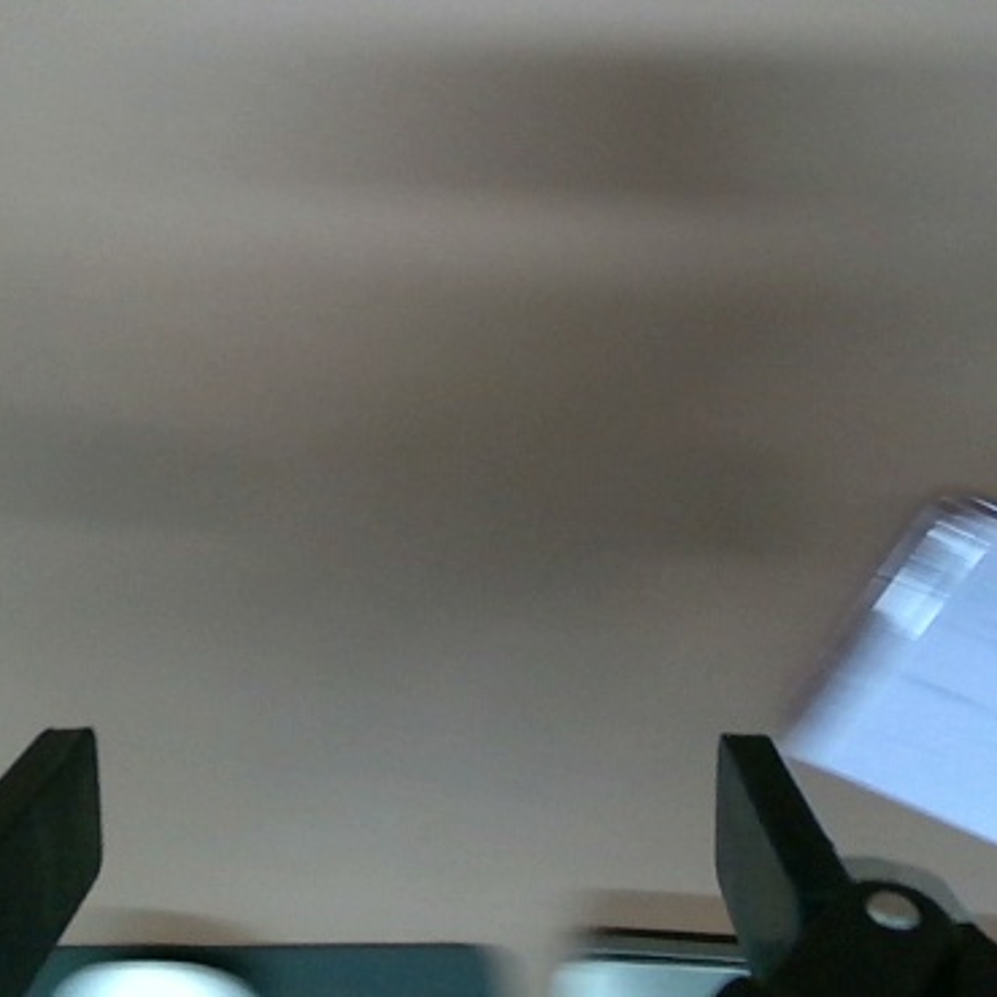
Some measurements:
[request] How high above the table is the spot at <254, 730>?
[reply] 0.0 cm.
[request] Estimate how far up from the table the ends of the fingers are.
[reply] 10.4 cm.
